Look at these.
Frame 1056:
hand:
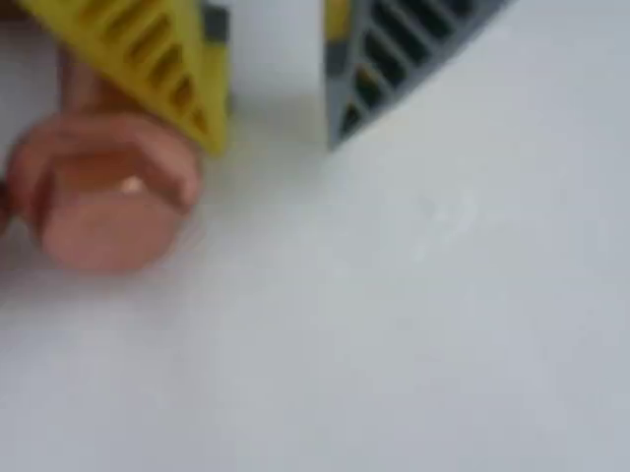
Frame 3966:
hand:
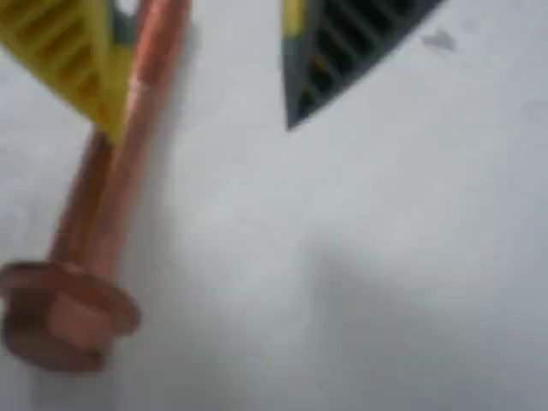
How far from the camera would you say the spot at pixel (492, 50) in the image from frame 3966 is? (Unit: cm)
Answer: 12.4 centimetres
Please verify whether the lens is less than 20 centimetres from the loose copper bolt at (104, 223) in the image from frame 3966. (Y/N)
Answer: Y
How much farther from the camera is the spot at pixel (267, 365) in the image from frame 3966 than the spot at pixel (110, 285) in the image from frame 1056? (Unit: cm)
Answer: 6.1 centimetres
